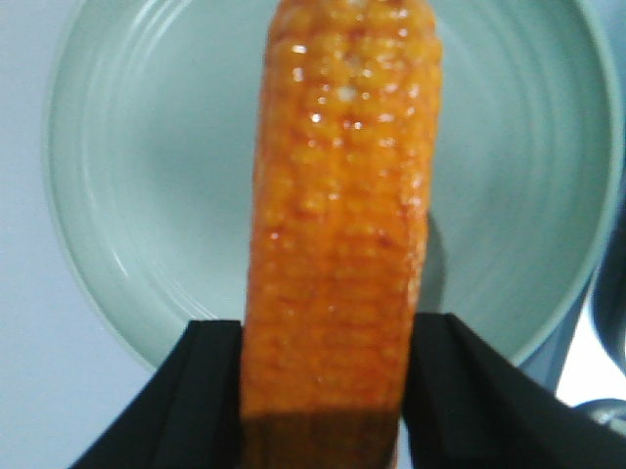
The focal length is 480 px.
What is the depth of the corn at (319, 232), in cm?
8.9
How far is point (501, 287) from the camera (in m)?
0.164
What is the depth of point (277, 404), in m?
0.088
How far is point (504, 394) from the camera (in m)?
0.080
